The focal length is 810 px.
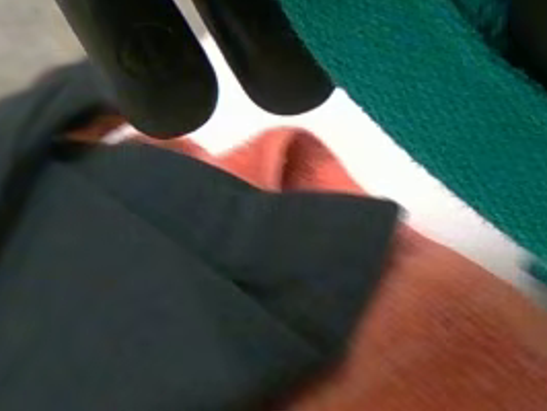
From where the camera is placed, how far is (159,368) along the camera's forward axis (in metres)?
0.222

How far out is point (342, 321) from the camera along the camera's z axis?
222mm

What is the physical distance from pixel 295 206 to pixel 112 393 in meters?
0.076

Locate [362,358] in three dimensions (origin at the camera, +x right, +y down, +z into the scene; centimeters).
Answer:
(2.3, 3.9, 20.9)

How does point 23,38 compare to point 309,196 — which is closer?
point 309,196

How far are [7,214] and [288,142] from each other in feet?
0.338

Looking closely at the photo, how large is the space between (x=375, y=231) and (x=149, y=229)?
0.223ft

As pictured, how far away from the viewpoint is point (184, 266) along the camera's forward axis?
0.241 meters

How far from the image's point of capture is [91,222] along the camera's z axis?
0.258 metres

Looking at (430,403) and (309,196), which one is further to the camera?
(309,196)

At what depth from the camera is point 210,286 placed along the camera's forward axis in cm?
23.3

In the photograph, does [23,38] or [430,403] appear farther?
[23,38]

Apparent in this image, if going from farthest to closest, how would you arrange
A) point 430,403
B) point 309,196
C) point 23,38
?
point 23,38
point 309,196
point 430,403

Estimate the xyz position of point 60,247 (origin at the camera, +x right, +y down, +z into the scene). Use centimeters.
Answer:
(-6.3, 1.2, 25.4)

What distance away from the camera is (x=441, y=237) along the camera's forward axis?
0.873 ft

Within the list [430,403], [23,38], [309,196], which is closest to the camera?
[430,403]

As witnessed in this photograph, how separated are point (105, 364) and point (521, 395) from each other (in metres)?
0.110

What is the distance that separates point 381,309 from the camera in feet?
0.726

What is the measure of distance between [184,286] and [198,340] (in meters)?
0.019

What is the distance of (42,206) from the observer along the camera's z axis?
0.266 metres

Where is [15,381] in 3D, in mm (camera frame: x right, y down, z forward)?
(-69, 47, 235)

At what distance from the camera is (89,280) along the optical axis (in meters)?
0.245

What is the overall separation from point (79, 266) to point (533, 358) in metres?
0.134
